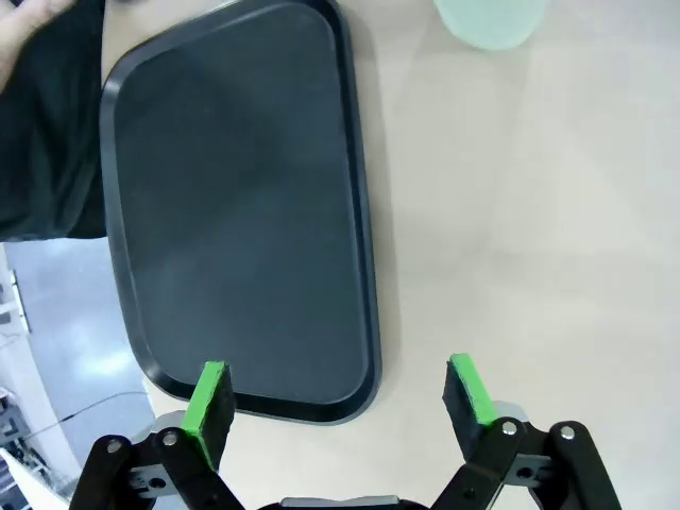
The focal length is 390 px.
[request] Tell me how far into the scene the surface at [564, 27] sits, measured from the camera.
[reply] around 18.4 cm
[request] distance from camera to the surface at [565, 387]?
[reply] around 23.2 cm
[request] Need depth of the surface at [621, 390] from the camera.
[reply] around 21.6 cm
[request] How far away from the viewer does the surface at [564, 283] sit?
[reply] around 22.1 cm
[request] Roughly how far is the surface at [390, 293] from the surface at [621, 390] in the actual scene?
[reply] around 19.1 cm
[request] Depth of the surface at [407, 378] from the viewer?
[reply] around 27.3 cm
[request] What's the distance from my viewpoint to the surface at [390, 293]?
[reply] around 26.4 cm
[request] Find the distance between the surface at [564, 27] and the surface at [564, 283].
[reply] around 17.0 cm
